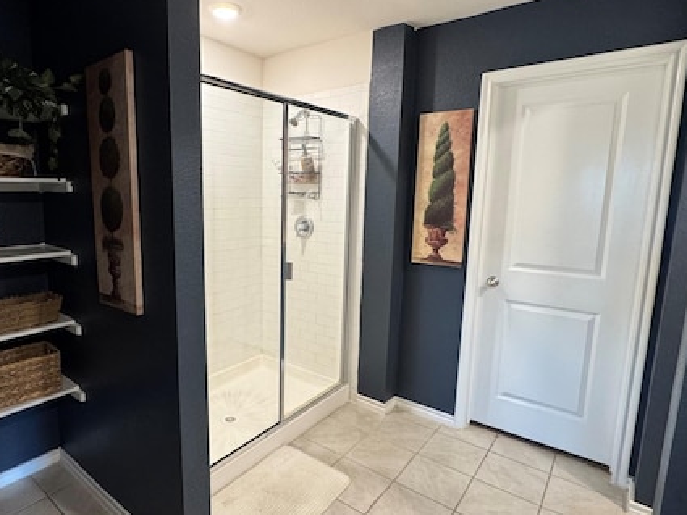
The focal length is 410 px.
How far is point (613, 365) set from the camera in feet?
7.54

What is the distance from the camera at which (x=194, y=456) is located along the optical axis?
55.8 inches

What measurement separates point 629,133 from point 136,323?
7.63 ft

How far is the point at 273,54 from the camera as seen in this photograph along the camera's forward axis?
2886 millimetres

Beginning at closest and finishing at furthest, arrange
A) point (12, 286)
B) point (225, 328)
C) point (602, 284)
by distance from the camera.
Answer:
1. point (12, 286)
2. point (602, 284)
3. point (225, 328)

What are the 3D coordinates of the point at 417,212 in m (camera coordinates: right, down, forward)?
(0.43, -0.28, 2.63)

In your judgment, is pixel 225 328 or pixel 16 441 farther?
pixel 225 328

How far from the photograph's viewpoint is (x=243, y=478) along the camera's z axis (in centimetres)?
203

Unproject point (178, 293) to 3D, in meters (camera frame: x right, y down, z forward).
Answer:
(-0.55, 0.12, 1.30)

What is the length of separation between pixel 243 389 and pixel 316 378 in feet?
1.72

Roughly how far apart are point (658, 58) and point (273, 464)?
2.61 metres

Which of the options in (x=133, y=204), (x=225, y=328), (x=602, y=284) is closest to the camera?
(x=133, y=204)

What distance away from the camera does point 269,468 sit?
2.12m

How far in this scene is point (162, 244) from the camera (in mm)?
1301

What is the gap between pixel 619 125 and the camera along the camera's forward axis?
2.14 m

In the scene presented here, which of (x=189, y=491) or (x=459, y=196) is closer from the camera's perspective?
(x=189, y=491)

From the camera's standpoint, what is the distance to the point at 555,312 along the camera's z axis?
240 centimetres

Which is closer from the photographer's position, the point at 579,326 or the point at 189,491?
the point at 189,491

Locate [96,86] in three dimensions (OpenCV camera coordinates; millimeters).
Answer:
(-908, -630, 1375)

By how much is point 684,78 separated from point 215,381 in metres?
2.98

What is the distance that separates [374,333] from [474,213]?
955 mm

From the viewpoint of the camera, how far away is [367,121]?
8.56 ft

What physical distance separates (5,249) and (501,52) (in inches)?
104
